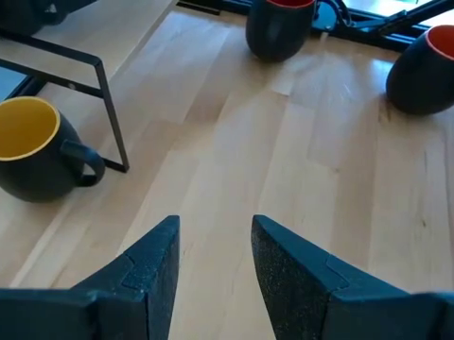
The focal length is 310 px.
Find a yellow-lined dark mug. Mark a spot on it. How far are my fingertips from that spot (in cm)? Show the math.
Where the fingertips would meet: pixel (214, 226), depth ~ 11.0 cm
Yellow-lined dark mug: pixel (35, 156), depth ~ 30.4 cm
Ahead = object depth - fingertip depth = 30.4 - 11.0 = 19.4 cm
Right of the fingertips ~ -16.0 cm
Down from the fingertips ~ -3.6 cm
Straight-line distance = sqrt(ahead**2 + right**2 + down**2) = sqrt(19.4**2 + (-16.0)**2 + (-3.6)**2) = 25.4 cm
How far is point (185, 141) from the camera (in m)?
0.446
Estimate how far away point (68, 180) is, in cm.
35.8
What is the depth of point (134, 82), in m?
0.509
